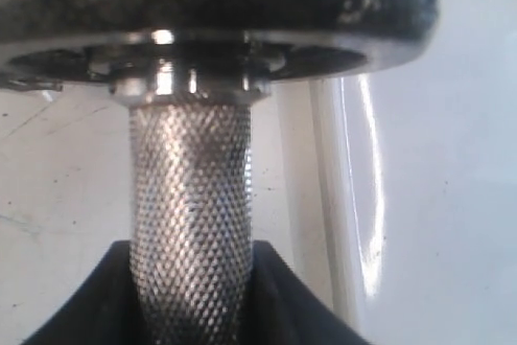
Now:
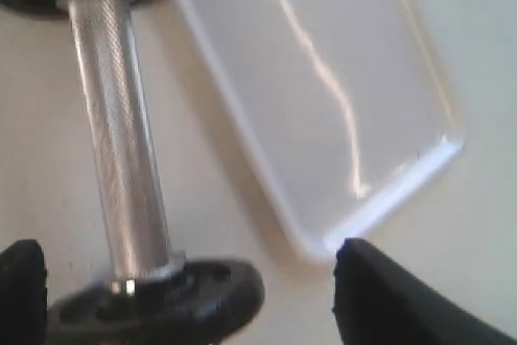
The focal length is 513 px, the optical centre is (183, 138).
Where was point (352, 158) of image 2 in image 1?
out of view
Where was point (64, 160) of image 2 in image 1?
hidden
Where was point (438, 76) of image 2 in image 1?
out of view
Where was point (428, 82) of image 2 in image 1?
out of view
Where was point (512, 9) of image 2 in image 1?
out of view
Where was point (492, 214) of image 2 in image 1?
out of view
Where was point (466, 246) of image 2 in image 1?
out of view
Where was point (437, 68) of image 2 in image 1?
out of view
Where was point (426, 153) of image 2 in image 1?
out of view
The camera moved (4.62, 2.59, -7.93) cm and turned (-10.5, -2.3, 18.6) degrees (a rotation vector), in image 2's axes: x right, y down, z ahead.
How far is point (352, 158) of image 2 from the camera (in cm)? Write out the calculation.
Match in image 1: out of view, so can't triangulate
Depth ≈ 32.4 cm
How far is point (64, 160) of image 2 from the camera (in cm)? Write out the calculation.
Match in image 1: hidden, so can't triangulate
Depth ≈ 25.3 cm
